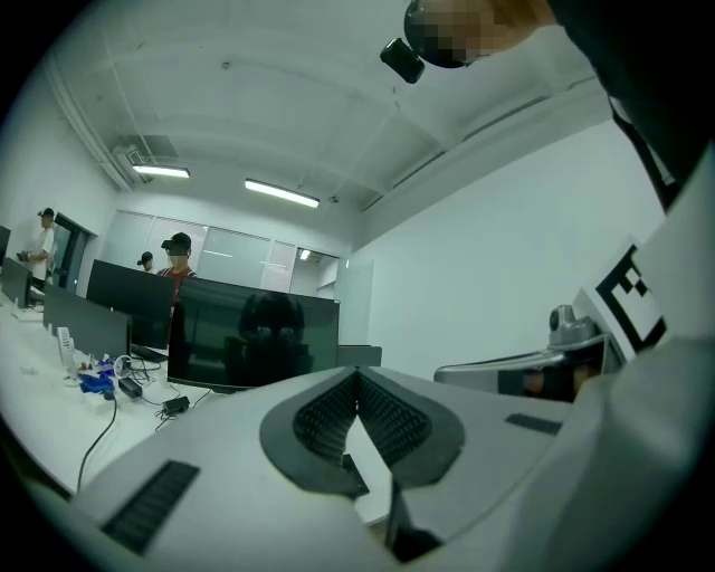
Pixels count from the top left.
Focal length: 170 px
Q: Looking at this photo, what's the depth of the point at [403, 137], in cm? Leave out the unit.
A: 192.8
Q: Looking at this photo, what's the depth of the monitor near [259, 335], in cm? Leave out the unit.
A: 52.4
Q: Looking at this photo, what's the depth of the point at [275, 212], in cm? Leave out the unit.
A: 286.3
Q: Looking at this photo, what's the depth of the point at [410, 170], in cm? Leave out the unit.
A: 243.9
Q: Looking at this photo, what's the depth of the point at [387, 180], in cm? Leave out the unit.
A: 284.5
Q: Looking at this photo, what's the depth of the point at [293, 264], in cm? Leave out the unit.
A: 299.3
